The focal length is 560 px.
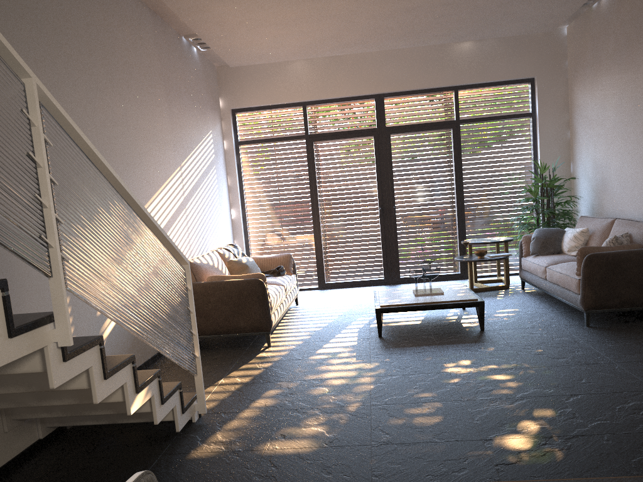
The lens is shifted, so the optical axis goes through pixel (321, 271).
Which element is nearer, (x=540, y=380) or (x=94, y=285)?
(x=94, y=285)

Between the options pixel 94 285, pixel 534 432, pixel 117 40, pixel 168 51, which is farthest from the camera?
pixel 168 51

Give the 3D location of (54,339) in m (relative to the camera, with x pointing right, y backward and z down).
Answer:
(-1.02, -2.12, 0.26)

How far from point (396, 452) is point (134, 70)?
14.2ft

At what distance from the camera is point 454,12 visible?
255 inches

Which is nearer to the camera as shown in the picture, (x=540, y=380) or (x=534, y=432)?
(x=534, y=432)

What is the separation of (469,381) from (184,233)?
380 centimetres

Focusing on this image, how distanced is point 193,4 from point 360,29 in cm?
220

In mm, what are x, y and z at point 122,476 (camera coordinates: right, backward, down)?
(-1059, -2962, 1093)

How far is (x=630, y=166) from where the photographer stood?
6.36m

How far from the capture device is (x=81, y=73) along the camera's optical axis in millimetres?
4304

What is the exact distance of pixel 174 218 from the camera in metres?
6.13

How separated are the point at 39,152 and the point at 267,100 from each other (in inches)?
266

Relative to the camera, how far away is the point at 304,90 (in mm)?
8359

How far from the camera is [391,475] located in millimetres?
2726

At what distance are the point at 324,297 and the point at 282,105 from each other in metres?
3.01

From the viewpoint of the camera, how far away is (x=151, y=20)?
5884mm

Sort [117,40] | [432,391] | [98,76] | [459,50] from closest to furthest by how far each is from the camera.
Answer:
[432,391], [98,76], [117,40], [459,50]

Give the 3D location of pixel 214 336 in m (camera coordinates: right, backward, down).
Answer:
(-1.06, -5.49, 0.64)

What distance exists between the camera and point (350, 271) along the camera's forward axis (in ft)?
29.0

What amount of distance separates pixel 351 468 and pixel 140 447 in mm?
1334

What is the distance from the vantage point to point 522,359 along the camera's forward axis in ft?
14.3
